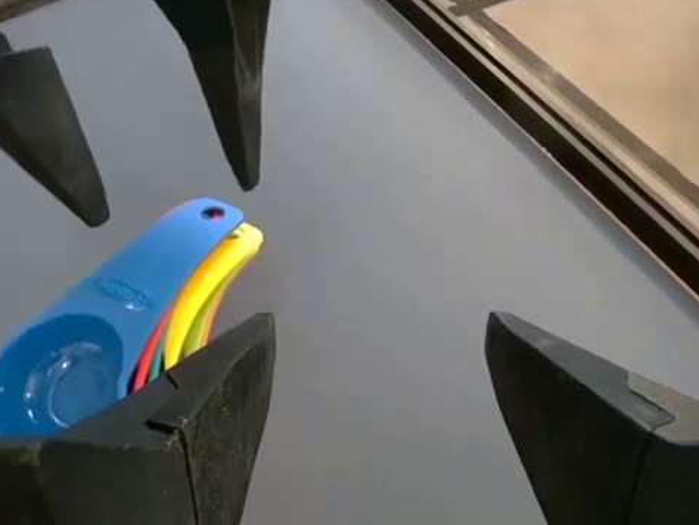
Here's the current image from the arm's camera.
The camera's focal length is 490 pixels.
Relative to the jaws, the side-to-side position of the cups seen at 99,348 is 10.0 centimetres to the left.
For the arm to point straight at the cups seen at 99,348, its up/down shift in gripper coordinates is 3.4 centimetres down.
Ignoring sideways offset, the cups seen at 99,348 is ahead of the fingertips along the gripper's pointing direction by 5.6 centimetres.
